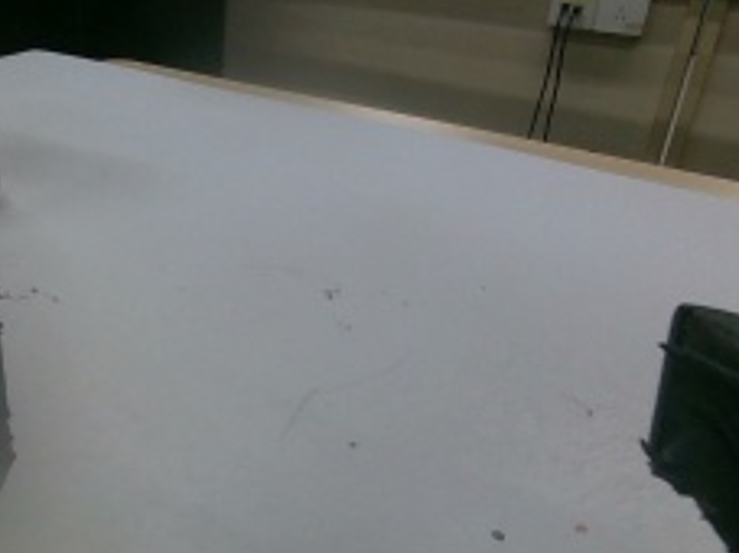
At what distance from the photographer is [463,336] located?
0.866 feet

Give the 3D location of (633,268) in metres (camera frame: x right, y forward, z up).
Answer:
(0.111, 0.322, 0.003)

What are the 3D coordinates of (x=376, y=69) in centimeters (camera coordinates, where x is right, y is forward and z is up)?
(0.9, 164.0, 47.1)

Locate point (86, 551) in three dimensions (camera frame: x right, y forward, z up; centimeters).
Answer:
(-6.9, 16.3, -6.7)

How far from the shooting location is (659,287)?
1.012 ft

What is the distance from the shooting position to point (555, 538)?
7.29 inches

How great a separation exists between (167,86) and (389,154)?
214 mm

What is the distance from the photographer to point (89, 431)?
0.654 feet

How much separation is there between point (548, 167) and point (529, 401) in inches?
8.99

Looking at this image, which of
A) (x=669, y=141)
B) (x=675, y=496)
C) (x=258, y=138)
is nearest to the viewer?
(x=675, y=496)

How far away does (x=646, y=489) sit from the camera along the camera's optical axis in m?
0.203

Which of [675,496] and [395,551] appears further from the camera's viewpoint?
[675,496]

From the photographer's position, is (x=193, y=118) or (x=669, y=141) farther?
(x=669, y=141)

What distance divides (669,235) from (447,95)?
1298 millimetres

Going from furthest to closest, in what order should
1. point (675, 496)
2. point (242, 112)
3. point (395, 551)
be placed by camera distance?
point (242, 112), point (675, 496), point (395, 551)

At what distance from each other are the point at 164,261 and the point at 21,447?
11.8 cm

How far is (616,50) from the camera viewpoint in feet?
4.707

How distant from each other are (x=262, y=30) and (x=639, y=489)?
168.1cm

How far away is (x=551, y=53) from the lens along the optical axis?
57.93 inches

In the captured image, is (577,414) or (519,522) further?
(577,414)

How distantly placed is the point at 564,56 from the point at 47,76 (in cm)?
115.6

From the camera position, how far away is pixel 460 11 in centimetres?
151.1

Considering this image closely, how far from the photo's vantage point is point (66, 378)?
0.219m
